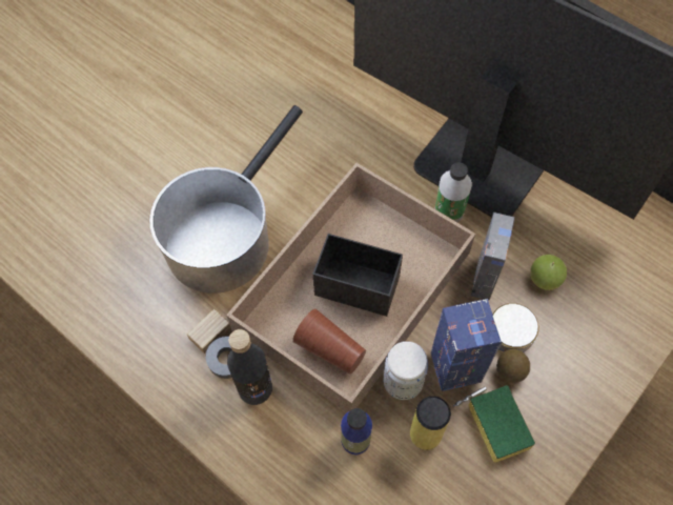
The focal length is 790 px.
In this picture, how far from the camera is the bottle located at (248,369)? Roughly is fine.

Depth: 1.2m.

What depth would a depth sensor at the camera report for the sponge located at (501,424)? Roughly is fine.

Roughly 1.3m from the viewpoint.

Please tell me the depth of the block located at (208,330) as seen from the camera. Roughly is fine.

Roughly 1.4m from the viewpoint.

What's the distance between the block located at (208,330) and the sponge located at (501,424)? Roughly is fine.

Straight line: 0.5m.

distance from camera to the point at (331,224)? Roughly is fine.

Estimated at 1.5m.

